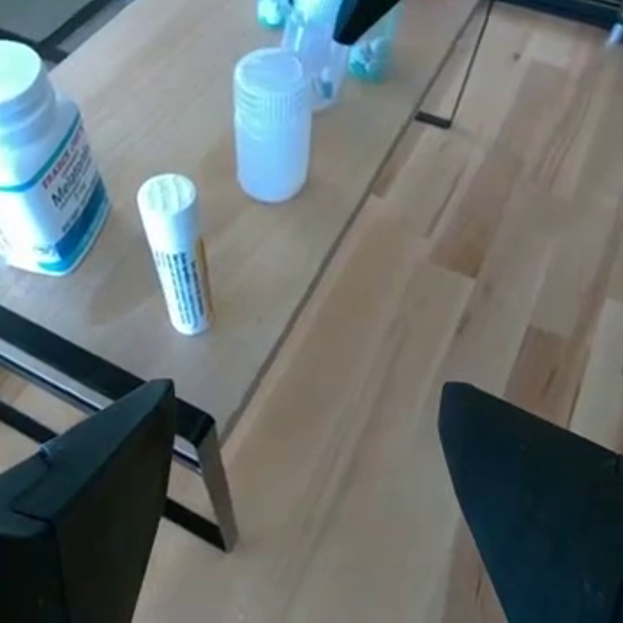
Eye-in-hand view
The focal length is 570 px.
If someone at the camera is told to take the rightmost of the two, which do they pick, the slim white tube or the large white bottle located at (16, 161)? the slim white tube
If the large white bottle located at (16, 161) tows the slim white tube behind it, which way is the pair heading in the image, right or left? left
